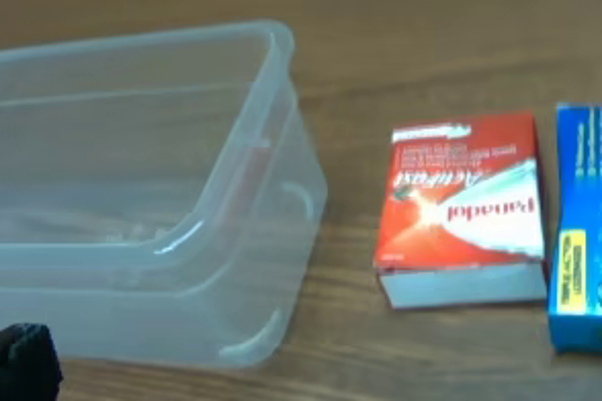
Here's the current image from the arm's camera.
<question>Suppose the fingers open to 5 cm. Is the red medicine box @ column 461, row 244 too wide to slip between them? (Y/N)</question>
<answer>Y</answer>
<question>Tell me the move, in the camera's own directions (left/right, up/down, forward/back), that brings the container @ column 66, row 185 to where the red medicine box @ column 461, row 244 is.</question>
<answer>23 cm to the right / 1 cm down / 15 cm back</answer>
